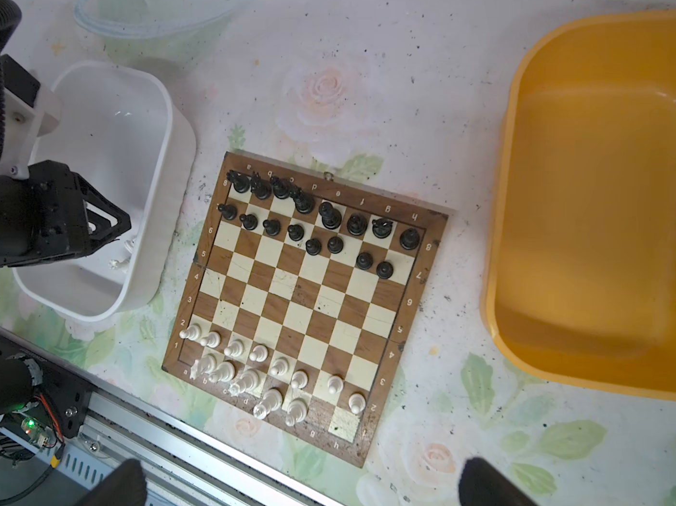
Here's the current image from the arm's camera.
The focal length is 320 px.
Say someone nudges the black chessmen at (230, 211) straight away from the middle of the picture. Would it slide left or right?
left
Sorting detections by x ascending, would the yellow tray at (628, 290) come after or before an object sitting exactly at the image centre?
after
